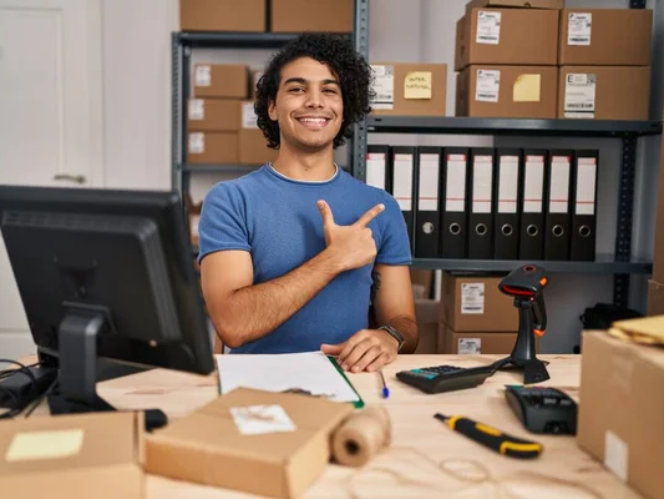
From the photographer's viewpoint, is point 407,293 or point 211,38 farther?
point 211,38

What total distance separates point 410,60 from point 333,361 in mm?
2451

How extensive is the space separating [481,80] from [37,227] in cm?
161

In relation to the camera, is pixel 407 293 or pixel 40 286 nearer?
pixel 40 286

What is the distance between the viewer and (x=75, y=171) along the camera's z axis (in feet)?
10.8

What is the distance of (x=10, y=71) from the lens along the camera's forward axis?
10.5 feet

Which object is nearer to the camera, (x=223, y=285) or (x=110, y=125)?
(x=223, y=285)

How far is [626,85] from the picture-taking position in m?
2.13

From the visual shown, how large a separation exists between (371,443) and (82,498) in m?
0.33

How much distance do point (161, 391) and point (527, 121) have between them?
154cm

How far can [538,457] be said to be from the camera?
83 centimetres

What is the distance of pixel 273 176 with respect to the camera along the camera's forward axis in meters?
1.68

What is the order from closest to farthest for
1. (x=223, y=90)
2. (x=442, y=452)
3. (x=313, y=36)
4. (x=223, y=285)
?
(x=442, y=452) < (x=223, y=285) < (x=313, y=36) < (x=223, y=90)

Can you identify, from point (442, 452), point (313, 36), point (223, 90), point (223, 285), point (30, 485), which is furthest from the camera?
point (223, 90)

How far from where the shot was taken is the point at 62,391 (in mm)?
906

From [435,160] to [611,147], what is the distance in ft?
2.26

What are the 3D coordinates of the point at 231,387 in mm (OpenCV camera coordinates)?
(-158, 215, 1022)

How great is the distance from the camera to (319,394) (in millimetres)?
1002

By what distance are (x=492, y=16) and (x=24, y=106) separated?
233cm

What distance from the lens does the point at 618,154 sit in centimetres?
234

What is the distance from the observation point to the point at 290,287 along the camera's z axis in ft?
4.78

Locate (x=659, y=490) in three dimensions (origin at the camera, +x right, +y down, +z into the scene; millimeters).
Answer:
(344, 253, 696)

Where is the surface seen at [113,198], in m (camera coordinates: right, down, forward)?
(-0.28, -0.06, 0.83)
